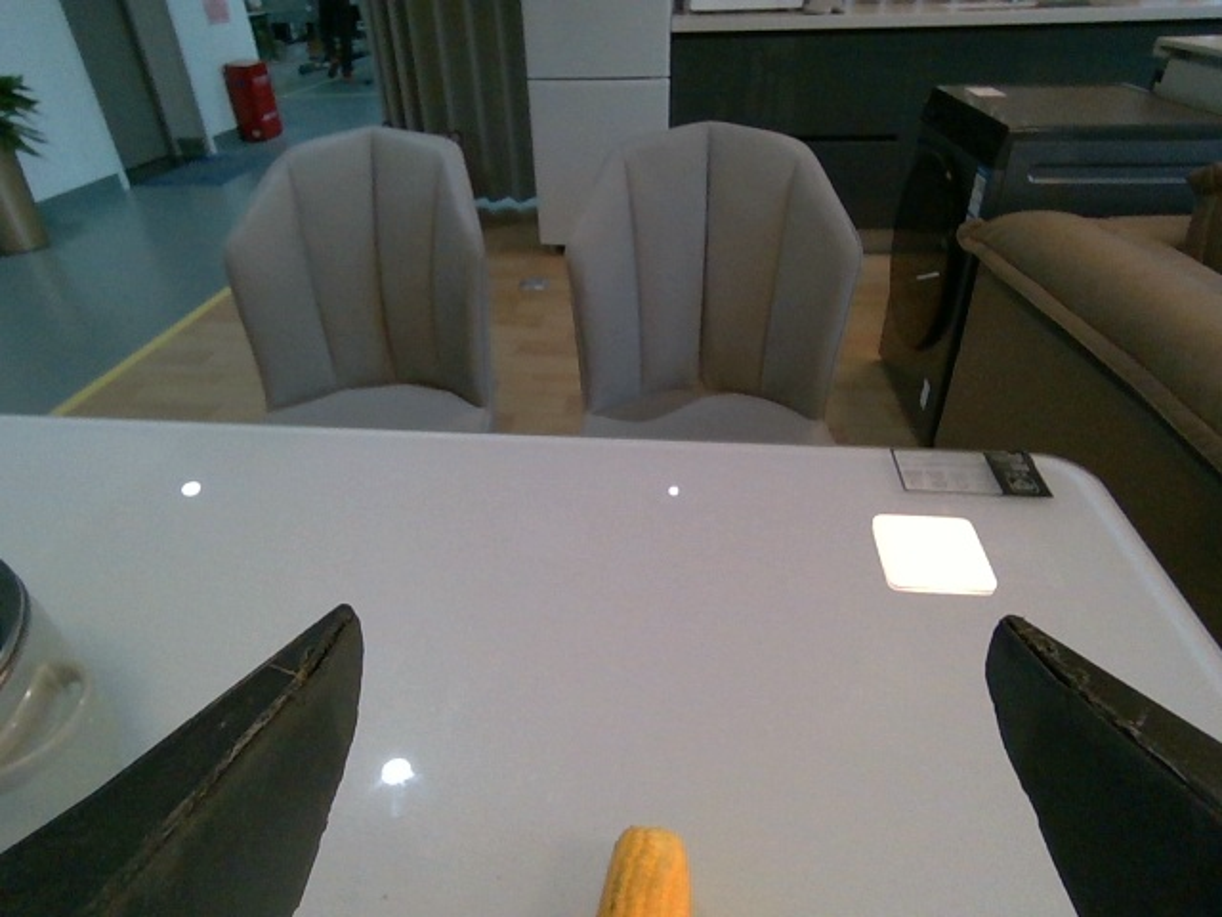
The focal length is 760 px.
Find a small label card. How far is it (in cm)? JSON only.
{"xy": [927, 469], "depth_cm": 75.3}
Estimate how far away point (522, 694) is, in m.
0.522
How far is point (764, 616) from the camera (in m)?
0.587
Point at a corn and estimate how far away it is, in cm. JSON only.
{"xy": [646, 883], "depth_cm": 35.3}
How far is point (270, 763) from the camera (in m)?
0.077
